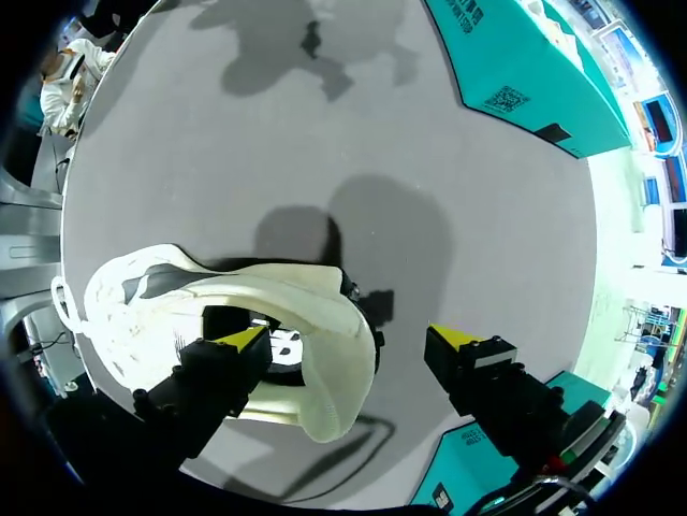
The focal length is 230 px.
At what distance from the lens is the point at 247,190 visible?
0.178 metres

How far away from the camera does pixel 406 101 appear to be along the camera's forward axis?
189 mm

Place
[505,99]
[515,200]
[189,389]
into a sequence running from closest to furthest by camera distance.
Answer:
1. [189,389]
2. [505,99]
3. [515,200]

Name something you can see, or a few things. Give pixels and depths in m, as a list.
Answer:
- shoe (192, 301): 0.091 m

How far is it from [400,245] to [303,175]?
0.334 ft

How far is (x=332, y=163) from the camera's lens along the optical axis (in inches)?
7.25

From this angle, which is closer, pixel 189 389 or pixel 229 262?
pixel 189 389

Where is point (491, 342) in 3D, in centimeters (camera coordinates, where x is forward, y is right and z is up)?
(7.1, 5.7, -3.7)

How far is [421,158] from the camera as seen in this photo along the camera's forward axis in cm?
19.2

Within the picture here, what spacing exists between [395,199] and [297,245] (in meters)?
0.091

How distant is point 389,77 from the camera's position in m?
0.187

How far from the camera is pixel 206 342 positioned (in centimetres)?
7.3

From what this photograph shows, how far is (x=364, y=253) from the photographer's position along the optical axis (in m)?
0.188

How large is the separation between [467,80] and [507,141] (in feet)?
0.287

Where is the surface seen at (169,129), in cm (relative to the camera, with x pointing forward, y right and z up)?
(16.6, -19.2, 12.8)

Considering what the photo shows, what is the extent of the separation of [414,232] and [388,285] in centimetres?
5.1

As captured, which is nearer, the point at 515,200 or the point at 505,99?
the point at 505,99

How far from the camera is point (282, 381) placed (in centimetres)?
13.0
